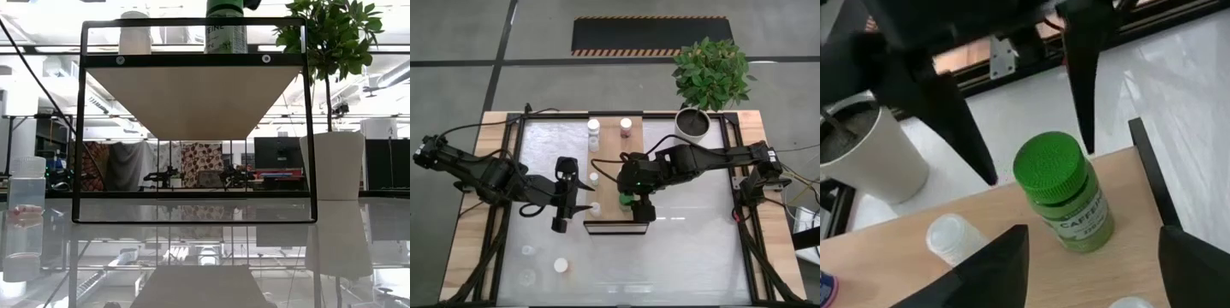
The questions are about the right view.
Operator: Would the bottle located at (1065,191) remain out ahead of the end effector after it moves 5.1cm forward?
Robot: Yes
